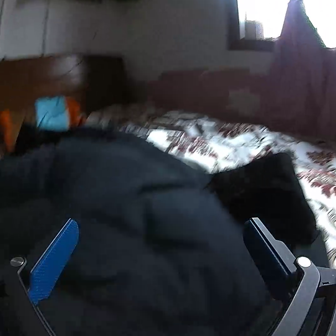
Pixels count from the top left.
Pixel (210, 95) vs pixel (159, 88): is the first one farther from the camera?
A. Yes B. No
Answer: B
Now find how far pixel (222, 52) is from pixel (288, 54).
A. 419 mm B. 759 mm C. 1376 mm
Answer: A
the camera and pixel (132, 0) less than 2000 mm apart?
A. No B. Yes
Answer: B
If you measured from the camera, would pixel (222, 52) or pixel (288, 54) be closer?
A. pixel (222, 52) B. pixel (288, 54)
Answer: B
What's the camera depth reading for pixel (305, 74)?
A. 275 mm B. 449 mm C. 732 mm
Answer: C
